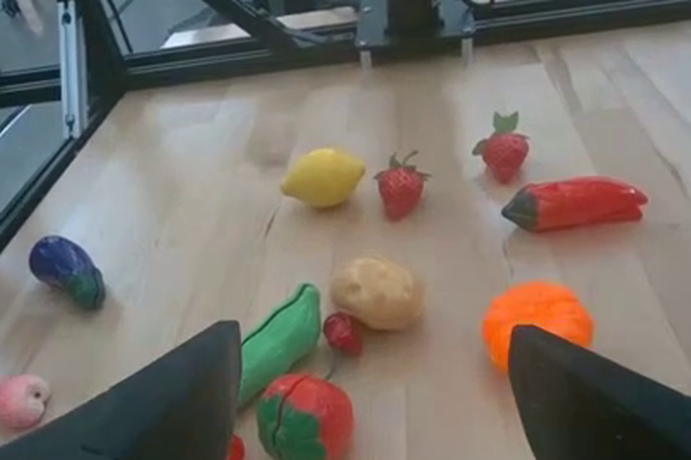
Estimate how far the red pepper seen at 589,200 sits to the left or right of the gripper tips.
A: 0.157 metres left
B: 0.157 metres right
B: 0.157 metres right
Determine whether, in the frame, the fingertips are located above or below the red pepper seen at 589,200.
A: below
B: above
A: below
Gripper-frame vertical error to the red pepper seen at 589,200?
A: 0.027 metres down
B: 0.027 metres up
A: 0.027 metres down
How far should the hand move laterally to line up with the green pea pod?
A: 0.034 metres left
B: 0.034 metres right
A: 0.034 metres left
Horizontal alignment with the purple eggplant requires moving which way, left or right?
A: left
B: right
A: left
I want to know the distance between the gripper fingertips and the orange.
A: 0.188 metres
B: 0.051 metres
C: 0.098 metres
A: 0.188 metres
